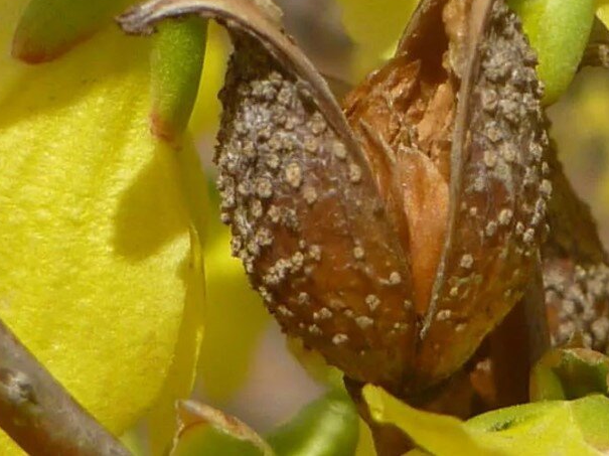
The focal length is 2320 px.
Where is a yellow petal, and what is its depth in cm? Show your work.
Position in the image: (56, 244)
Edge pixels: (14, 450), (109, 29)
Apparent size = sqrt((109 - 14)^2 + (450 - 29)^2) = 432 px
Physical size: about 1.3 cm
Depth = focal length * physical size / apparent size = 2320 * 1.3 / 432 = 7.0 cm
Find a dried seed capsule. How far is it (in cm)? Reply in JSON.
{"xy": [390, 164], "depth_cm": 6.1}
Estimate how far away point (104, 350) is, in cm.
6.8
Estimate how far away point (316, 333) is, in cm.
6.2
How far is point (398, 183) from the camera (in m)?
0.06
